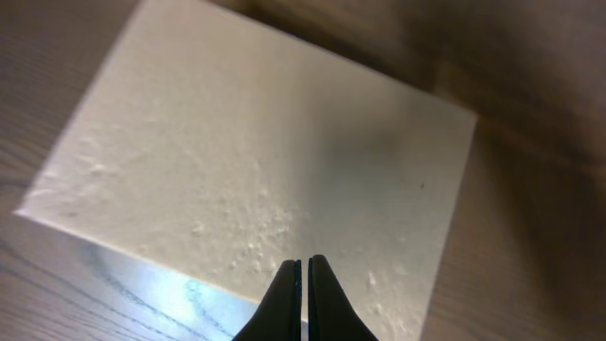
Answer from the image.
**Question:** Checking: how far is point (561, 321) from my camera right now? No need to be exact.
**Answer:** approx. 0.28m

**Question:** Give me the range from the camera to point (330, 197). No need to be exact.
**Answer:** approx. 0.17m

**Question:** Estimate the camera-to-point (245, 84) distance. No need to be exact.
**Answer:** approx. 0.17m

